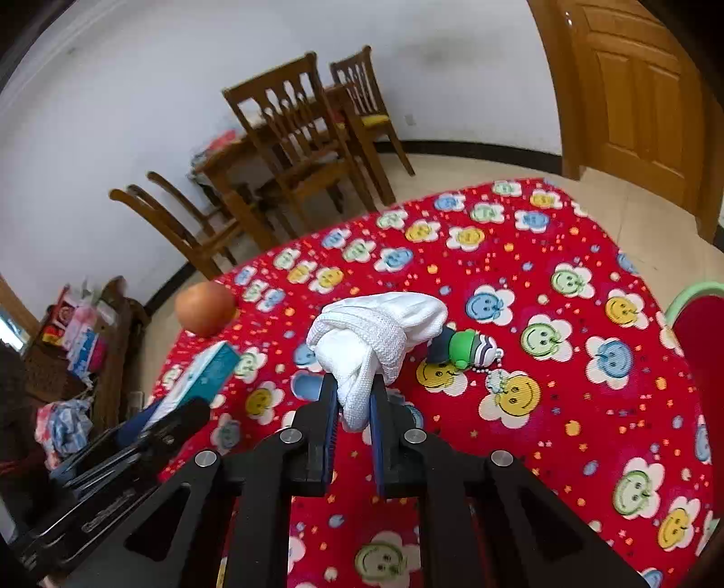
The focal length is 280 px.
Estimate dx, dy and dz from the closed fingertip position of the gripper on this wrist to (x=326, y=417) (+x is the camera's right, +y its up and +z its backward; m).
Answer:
(-0.011, 0.001, 0.043)

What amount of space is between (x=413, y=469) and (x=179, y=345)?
15.03 inches

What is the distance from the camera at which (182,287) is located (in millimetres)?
2134

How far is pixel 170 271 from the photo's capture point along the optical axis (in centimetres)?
205.9

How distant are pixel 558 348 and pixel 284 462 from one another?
0.547ft

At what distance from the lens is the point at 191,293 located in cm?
30.0

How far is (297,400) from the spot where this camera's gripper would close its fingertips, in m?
0.093

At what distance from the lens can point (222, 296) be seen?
314 millimetres

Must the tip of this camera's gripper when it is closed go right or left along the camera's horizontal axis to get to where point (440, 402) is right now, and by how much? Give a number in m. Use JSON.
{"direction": "right", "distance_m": 0.051}

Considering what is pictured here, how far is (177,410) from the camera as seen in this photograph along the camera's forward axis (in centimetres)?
12.6

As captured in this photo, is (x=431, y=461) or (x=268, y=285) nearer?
(x=431, y=461)

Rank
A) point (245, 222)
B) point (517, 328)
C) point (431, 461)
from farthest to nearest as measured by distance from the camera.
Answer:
point (245, 222)
point (517, 328)
point (431, 461)

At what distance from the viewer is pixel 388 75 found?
143.7 centimetres

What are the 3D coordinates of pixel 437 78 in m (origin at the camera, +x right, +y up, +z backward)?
(0.501, 1.412, -1.218)

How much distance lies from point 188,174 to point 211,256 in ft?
3.772

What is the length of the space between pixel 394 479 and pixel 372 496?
0.096 m

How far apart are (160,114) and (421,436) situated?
8.075 ft

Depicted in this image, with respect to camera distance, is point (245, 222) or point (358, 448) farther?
point (245, 222)

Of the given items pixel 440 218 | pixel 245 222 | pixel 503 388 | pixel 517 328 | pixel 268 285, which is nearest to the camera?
pixel 503 388

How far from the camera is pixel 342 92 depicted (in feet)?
3.350

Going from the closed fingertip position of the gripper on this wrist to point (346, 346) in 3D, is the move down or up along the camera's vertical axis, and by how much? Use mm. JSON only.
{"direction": "up", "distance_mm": 20}

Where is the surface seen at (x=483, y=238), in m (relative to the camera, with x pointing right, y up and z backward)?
(0.120, 0.067, -0.237)

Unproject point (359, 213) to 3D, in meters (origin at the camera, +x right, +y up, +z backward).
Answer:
(0.019, 0.563, -1.580)

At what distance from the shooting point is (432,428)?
5.90 inches

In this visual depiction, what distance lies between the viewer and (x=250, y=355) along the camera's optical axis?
261mm

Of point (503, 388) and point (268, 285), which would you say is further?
point (268, 285)

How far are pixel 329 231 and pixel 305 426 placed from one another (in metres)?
0.311
